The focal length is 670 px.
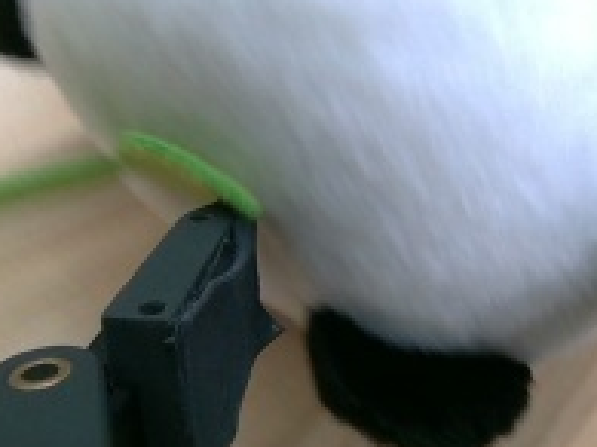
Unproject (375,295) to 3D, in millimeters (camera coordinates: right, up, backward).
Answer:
(13, -12, -110)

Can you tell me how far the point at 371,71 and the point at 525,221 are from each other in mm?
34

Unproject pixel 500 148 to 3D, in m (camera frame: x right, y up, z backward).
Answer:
(0.030, 0.011, -0.097)

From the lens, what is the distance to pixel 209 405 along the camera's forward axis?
0.254 feet

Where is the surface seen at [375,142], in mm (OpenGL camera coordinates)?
(11, 12, -97)

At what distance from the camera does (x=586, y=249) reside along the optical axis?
0.315 ft

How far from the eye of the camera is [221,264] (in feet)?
0.280

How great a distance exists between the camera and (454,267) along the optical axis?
104 millimetres

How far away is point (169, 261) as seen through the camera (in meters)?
0.083

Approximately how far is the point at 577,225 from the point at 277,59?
0.052 meters

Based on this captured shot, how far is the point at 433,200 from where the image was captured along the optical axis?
0.100 metres

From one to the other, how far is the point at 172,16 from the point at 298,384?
0.295 feet

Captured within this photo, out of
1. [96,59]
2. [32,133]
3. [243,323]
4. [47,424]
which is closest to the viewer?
[47,424]

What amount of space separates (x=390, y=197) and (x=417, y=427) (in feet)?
0.131

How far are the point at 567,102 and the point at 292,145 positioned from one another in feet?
0.138

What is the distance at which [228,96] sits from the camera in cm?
10.2

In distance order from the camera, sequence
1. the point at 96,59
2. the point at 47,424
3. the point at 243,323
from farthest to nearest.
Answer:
the point at 96,59, the point at 243,323, the point at 47,424

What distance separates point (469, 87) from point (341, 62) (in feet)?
0.062

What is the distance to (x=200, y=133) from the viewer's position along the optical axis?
0.109 m

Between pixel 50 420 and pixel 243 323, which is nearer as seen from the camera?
pixel 50 420

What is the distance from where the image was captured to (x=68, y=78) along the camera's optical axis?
0.119 m

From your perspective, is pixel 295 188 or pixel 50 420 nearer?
pixel 50 420

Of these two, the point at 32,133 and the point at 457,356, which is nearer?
the point at 457,356
